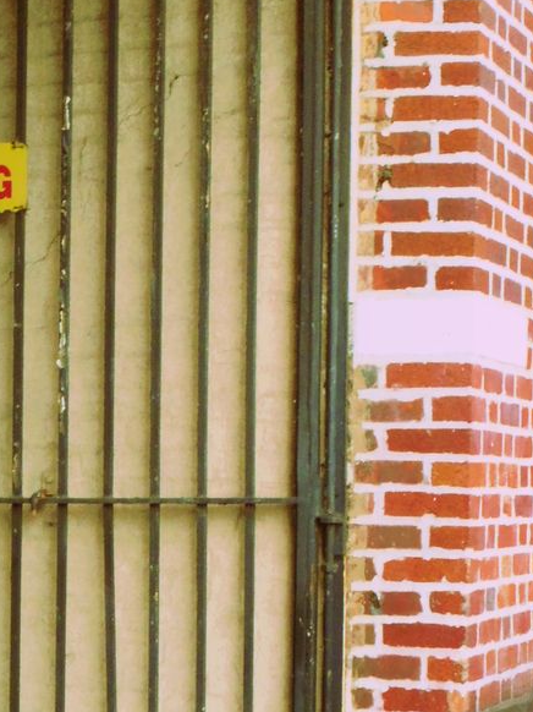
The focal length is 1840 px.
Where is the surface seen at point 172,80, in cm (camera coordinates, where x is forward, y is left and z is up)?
(483, 24, 72)

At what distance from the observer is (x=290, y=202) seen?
15.4 feet

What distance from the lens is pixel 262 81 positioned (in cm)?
475

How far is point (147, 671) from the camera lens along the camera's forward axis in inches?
187

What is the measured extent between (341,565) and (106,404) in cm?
75

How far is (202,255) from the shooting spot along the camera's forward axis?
4.73 metres

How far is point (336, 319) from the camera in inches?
182

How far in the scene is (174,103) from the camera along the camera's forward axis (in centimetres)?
482

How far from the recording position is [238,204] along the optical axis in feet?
15.6

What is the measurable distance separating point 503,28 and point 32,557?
72.7 inches

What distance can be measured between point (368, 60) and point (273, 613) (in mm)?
1418

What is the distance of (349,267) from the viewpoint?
15.3 feet

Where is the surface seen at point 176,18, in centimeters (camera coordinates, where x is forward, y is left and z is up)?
(484, 23, 88)

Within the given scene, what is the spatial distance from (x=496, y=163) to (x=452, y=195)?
0.20 m

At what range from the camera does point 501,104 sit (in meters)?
4.75

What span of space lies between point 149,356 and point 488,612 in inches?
43.0

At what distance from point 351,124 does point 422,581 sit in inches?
45.8

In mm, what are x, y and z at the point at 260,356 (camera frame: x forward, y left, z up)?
(4714, 14, -2)
